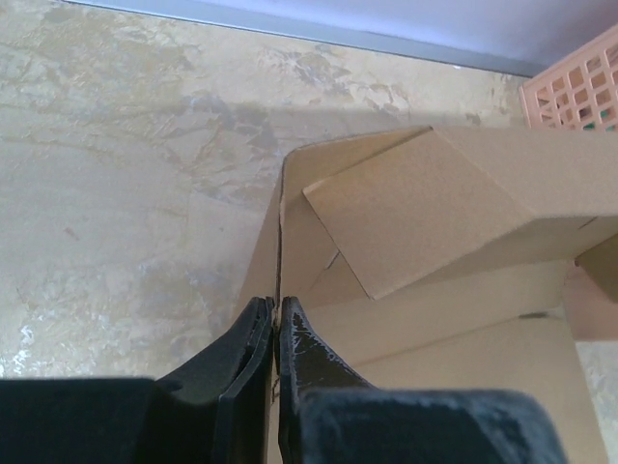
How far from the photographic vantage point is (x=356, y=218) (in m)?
0.163

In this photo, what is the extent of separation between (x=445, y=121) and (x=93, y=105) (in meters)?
0.354

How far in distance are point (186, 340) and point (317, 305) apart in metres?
0.097

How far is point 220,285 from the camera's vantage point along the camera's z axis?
1.033 ft

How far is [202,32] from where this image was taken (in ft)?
1.194

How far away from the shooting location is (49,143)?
289 mm

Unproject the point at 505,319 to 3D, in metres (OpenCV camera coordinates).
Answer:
(0.186, 0.083, 0.395)

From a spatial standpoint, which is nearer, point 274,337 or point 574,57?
point 274,337

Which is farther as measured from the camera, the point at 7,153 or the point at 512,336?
the point at 512,336

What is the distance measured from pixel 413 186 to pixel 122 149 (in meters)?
0.237

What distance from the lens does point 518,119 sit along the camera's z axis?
20.62 inches

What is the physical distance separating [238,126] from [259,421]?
1.009 ft

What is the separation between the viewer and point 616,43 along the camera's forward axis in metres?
0.438

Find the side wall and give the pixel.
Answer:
(266,261)

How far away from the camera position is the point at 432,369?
351 mm

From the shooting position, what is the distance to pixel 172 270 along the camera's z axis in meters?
0.303

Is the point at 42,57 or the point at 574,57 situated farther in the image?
the point at 574,57

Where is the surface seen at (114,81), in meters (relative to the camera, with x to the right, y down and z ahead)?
(-0.152, -0.117, 0.320)
